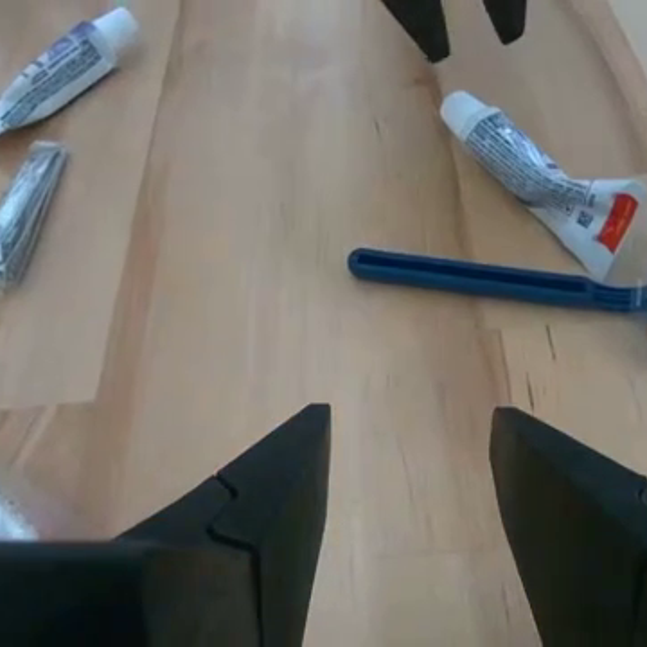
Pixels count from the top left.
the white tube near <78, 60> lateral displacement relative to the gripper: left by 15.4 centimeters
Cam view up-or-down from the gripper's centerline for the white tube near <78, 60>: up
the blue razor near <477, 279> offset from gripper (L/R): right by 2.8 centimeters
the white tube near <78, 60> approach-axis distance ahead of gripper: 21.8 centimeters
